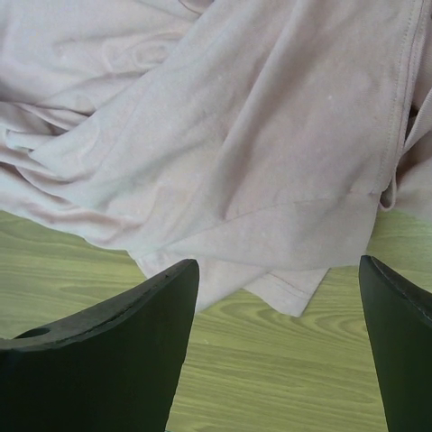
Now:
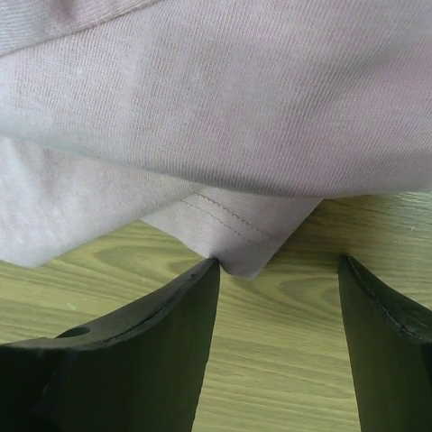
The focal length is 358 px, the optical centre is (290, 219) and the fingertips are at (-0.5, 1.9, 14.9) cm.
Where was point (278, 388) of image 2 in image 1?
[325, 396]
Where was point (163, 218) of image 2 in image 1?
[254, 287]
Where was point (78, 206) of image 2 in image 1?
[217, 283]
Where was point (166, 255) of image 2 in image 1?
[256, 307]
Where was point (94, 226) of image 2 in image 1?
[222, 292]
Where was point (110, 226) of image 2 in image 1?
[230, 291]
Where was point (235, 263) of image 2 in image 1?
[289, 308]
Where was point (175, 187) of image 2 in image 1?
[259, 270]
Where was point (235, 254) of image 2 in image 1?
[288, 303]
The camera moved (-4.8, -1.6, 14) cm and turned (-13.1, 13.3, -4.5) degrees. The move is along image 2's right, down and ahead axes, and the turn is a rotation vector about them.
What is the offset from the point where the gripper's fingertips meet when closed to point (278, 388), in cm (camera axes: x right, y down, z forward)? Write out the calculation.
Same point in image 1: (325, 396)
Lens distortion: small
Without the rotation = (325, 396) rotated by (13.1, -13.3, 4.5) degrees = (232, 303)
Disparity in y = 303 - 388 = -85 px
Pixels from centre = 303 - 219 = 84 px
Depth = (focal length · move down - pixels from centre · move ahead) / disparity = (358 · (-1.6) - 84 · 14) / (-85) = (-572.8 - 1176) / (-85) = -1748.8 / (-85) = 20.6 cm
Right of the camera = (x - centre x) · depth / focal length = (278 - 290) · 20.6 / 358 = -0.7 cm
Down from the camera = (y - centre y) · depth / focal length = (388 - 219) · 20.6 / 358 = 9.7 cm
From the fingertips = (right, down, depth) - fingertips = (-0.7, 9.7, 20.6) - (-0.5, 1.9, 14.9) = (-0.2, 7.8, 5.7) cm
Is that point where the fingertips would close? no
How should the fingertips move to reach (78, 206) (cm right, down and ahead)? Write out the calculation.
Same point in image 1: (217, 283)
Lens distortion: small
Without the rotation = (217, 283) rotated by (13.1, -13.3, 4.5) degrees = (124, 192)
Disparity in x = 124 - 78 = 46 px
Pixels from centre = 124 - 290 = -166 px
Depth = (focal length · move right - pixels from centre · move ahead) / disparity = (358 · (-4.8) - (-166) · 14) / 46 = (-1718.4 - (-2324)) / 46 = 605.6 / 46 = 13.2 cm
Right of the camera = (x - centre x) · depth / focal length = (78 - 290) · 13.2 / 358 = -7.8 cm
Down from the camera = (y - centre y) · depth / focal length = (206 - 219) · 13.2 / 358 = -0.5 cm
From the fingertips = (right, down, depth) - fingertips = (-7.8, -0.5, 13.2) - (-0.5, 1.9, 14.9) = (-7.3, -2.4, -1.7) cm
Is that point where the fingertips would close? no
